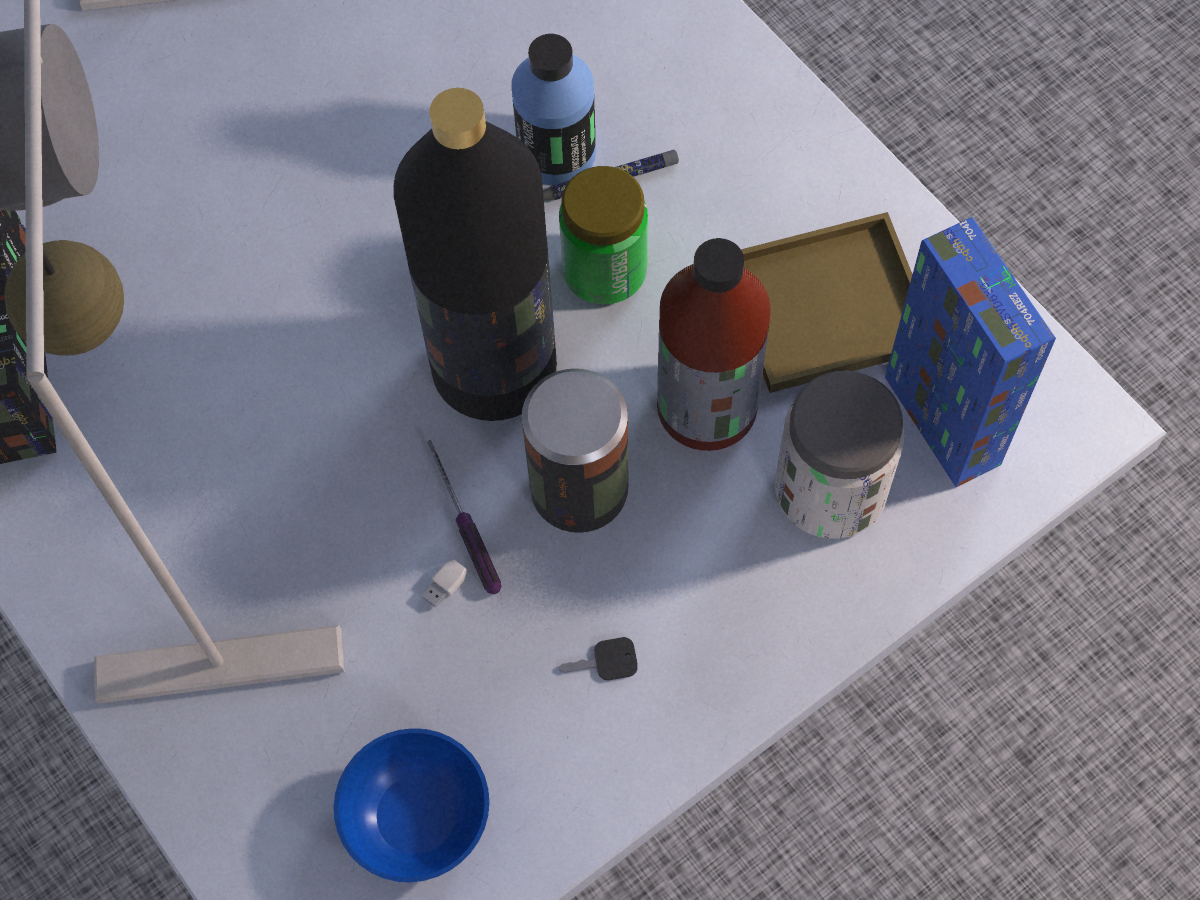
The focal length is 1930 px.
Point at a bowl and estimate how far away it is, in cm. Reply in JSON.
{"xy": [411, 805], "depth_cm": 121.7}
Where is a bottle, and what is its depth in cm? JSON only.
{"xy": [711, 348], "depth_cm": 118.7}
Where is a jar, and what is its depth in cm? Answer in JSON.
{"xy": [839, 454], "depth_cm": 119.3}
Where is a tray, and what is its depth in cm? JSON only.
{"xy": [831, 299], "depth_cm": 136.1}
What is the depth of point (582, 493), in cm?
122.9
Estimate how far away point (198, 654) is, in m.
1.25
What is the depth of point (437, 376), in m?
1.31
